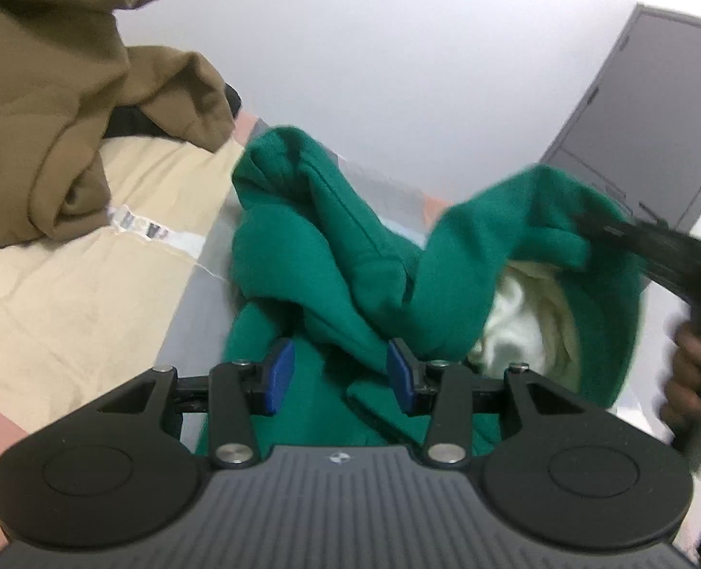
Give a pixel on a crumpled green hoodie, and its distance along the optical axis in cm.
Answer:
(323, 259), 27 centimeters
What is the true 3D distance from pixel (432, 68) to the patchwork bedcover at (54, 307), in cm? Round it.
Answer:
158 centimeters
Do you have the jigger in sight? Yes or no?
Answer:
no
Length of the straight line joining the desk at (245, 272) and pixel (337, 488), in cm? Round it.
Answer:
no desk in view
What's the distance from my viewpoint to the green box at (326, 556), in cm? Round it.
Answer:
green box not visible
